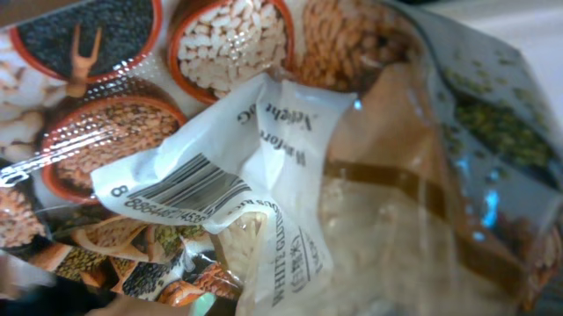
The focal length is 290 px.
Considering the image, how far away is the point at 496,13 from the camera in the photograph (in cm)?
27.1

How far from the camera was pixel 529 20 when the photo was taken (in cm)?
25.9
